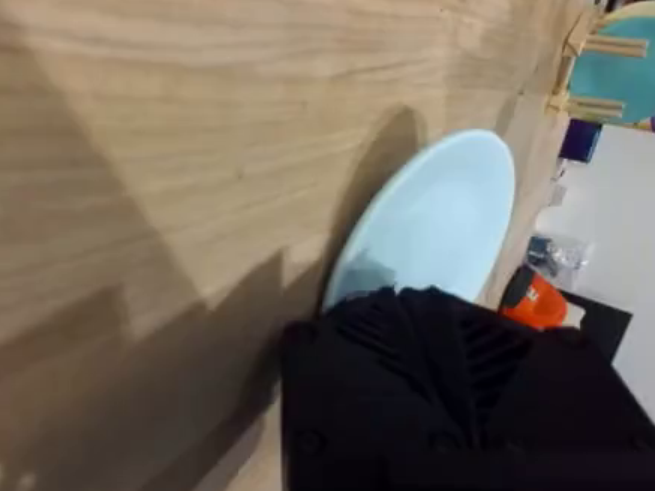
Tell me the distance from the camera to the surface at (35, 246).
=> 2.9 inches
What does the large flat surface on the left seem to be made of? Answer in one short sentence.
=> It seems to be made of wood, or a wood-look material.
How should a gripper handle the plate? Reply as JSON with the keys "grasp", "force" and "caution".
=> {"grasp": "pinch the rim", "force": "gentle", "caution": "keep it level and do not drop it, as it may break"}
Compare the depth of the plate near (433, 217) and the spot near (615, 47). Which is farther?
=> The spot near (615, 47)
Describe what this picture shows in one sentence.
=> A black gripper is over a pale, round plate on a surface with a light wood grain, with an orange and black object and other items off to the right.
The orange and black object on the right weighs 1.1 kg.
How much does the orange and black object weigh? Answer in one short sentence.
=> It weighs 1.1 kg.
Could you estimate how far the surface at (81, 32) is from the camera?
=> 2.8 inches
